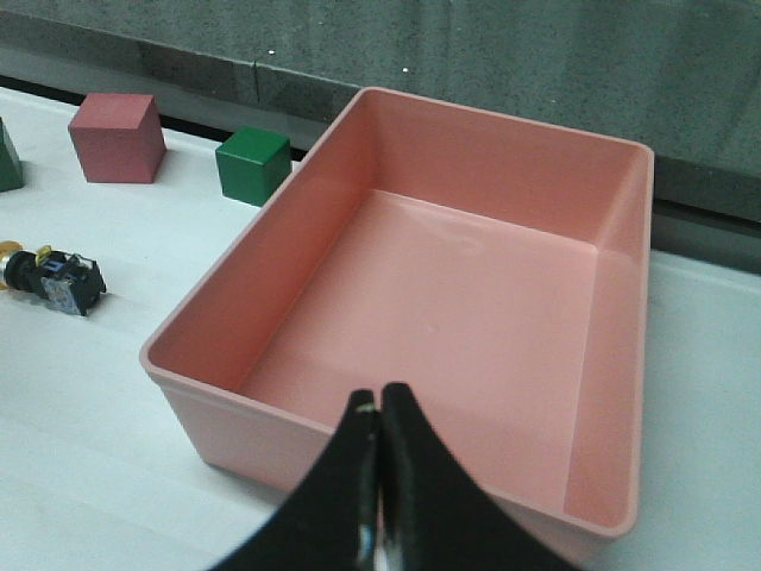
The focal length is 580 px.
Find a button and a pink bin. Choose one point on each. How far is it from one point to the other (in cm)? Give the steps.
Button: at (54, 275), depth ≈ 41.7 cm
Pink bin: at (227, 418), depth ≈ 29.5 cm
Offset in the image plane ≈ 16.9 cm
Depth offset = 41.7 - 29.5 = 12.2 cm
Total distance = sqrt(offset in the image plane^2 + depth offset^2) = sqrt(16.9^2 + 12.2^2) = 20.8 cm
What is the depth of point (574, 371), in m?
0.420
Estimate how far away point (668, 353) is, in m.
0.439
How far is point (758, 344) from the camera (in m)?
0.450
